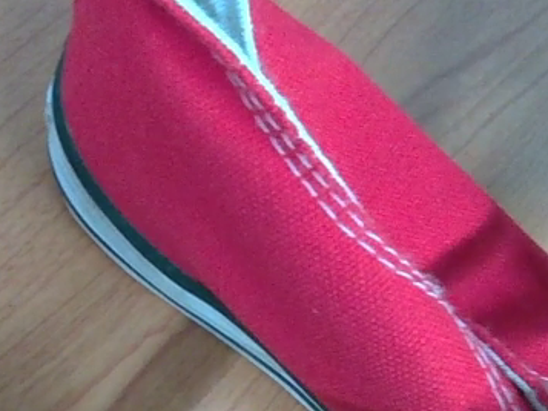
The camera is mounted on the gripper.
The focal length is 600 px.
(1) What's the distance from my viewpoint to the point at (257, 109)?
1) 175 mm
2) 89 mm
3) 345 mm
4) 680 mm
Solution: 2) 89 mm
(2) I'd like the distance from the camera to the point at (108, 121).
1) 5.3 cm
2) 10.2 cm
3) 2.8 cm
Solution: 2) 10.2 cm
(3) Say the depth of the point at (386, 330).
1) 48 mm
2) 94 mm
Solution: 2) 94 mm
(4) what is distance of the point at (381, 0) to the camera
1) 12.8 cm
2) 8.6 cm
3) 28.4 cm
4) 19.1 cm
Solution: 4) 19.1 cm
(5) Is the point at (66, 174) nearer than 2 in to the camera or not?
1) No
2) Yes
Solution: 1) No
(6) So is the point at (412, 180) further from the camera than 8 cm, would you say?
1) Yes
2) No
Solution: 1) Yes
